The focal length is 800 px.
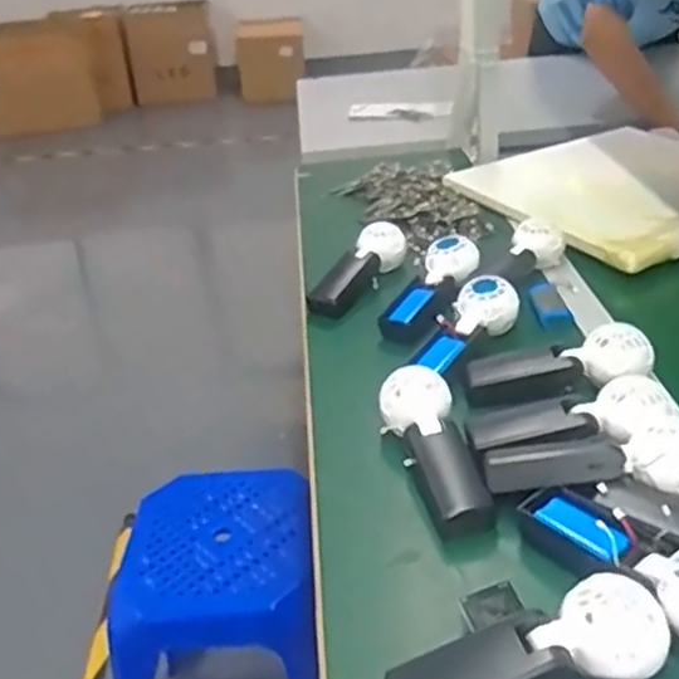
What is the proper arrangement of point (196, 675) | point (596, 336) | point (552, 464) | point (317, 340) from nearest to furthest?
point (552, 464), point (596, 336), point (317, 340), point (196, 675)

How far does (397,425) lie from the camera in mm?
703

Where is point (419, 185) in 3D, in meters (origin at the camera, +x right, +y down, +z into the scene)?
(0.118, -0.228, 1.156)

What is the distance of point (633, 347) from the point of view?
72.3cm

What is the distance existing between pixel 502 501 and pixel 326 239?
2.084ft

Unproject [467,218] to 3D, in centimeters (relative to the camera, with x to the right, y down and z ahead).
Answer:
(17.3, -16.5, 106.3)

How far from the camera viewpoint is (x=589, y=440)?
65.1 centimetres

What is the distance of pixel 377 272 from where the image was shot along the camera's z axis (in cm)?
95.4

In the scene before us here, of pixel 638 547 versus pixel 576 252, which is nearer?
pixel 638 547

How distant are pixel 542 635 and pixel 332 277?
525mm

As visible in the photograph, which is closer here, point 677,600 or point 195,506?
point 677,600

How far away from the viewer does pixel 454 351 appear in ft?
2.60

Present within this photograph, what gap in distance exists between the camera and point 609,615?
49.3 centimetres

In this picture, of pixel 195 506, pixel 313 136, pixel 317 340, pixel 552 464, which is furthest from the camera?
pixel 313 136

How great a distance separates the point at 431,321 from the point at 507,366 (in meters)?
0.12

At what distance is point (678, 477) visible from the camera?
0.59m

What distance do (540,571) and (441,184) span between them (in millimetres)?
702

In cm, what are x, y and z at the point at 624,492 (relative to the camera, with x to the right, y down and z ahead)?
(21.3, 11.3, 60.2)

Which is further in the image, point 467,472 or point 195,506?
point 195,506

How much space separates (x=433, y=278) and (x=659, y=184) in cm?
40.5

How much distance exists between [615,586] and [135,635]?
0.65 m

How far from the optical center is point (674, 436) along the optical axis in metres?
0.60

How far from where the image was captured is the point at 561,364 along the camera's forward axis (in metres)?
0.74
